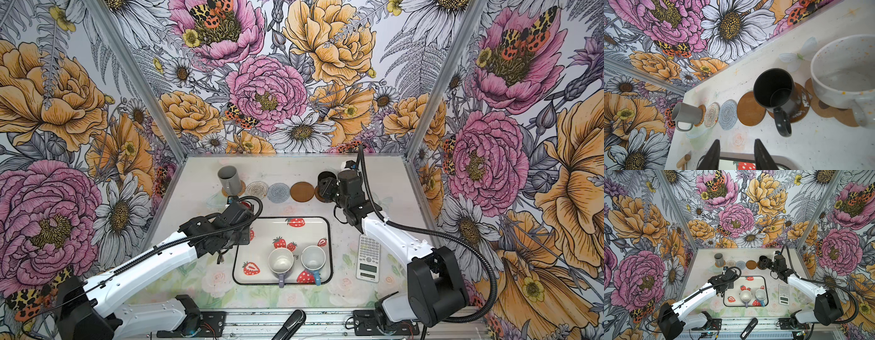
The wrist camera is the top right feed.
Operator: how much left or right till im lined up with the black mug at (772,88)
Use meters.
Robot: right by 0.102
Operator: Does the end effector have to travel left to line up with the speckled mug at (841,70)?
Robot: no
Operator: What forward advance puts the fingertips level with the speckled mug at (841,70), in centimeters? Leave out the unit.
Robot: 12.8
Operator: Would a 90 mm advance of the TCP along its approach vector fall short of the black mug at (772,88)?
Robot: yes
